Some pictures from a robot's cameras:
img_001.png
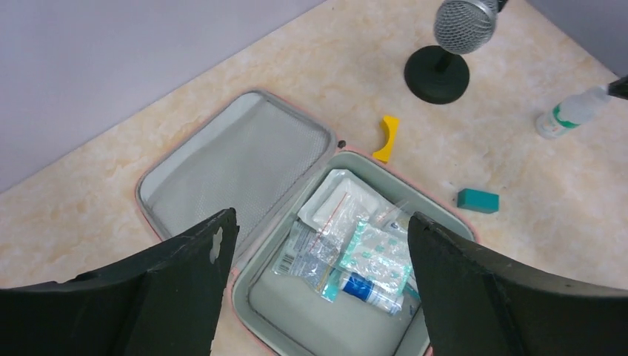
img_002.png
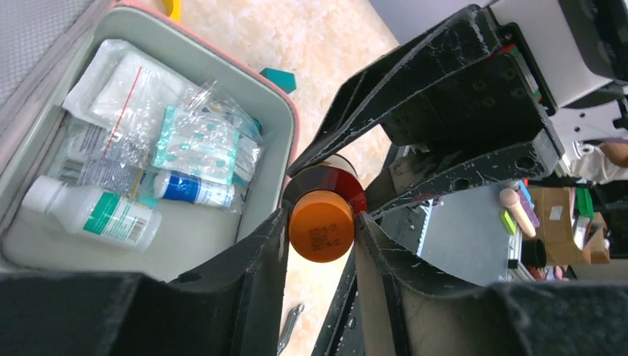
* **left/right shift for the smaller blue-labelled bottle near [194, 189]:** left 0.13 m
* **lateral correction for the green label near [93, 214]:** left
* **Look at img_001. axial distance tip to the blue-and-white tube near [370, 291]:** 0.07 m
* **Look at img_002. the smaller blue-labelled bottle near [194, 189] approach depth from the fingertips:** 0.13 m
